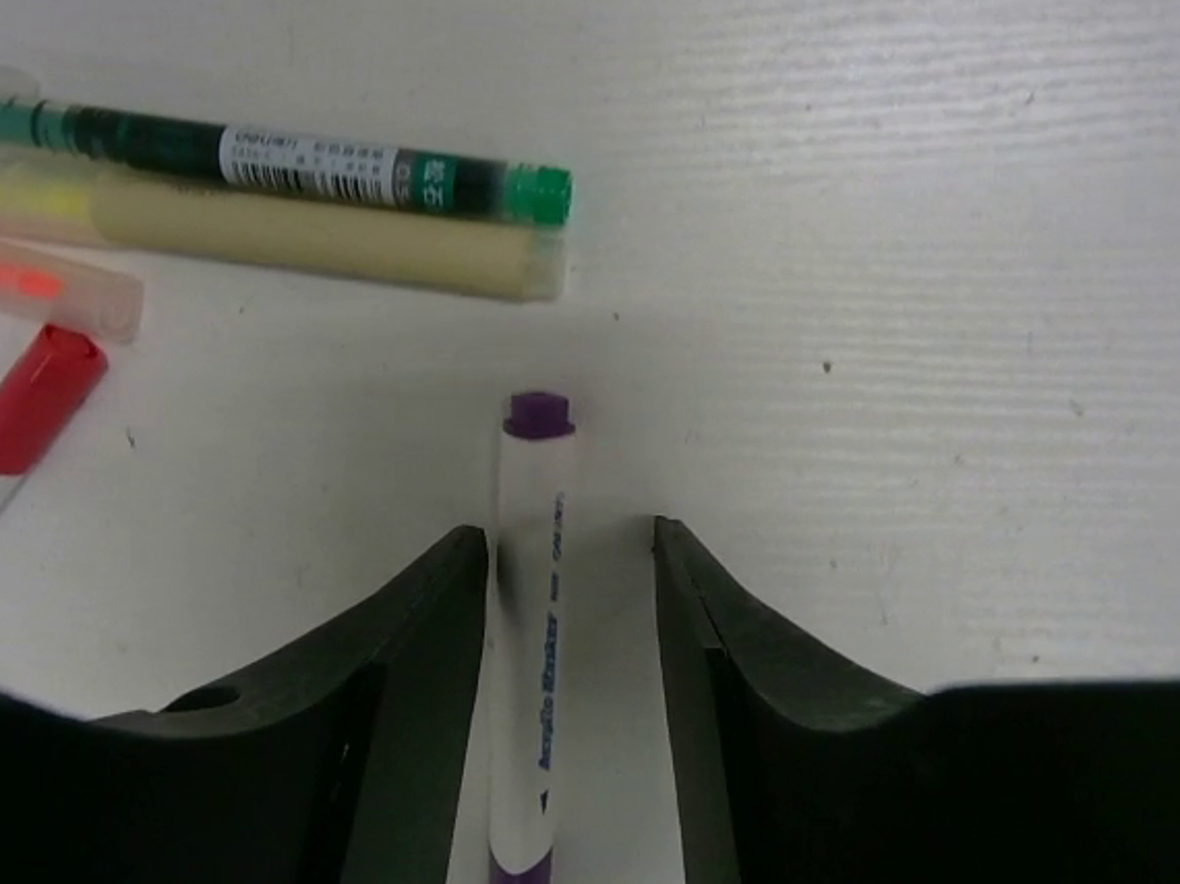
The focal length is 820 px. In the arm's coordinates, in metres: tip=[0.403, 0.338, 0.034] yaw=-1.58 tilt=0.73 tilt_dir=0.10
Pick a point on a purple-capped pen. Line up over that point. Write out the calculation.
Purple-capped pen: pixel (535, 491)
Where the gripper would land: (570, 537)
Gap right in the picture: about -0.006 m
Gap up in the picture: about 0.009 m
Picture right, in the arm's axes = (cos(yaw), sin(yaw)) = (cos(-1.58), sin(-1.58)) = (-0.009, -1.000)
Picture up, in the arm's axes = (-sin(yaw), cos(yaw)) = (1.000, -0.009)
Move = gap right * picture right + gap up * picture up = -0.006 * (-0.009, -1.000) + 0.009 * (1.000, -0.009) = (0.009, 0.006) m
Target = tip + move = (0.403, 0.338) + (0.009, 0.006) = (0.412, 0.344) m
Length of the move = sqrt(0.009^2 + 0.006^2) = 0.011 m
Lined up before the move (within 0.02 m)? 0.011 < 0.02, so yes
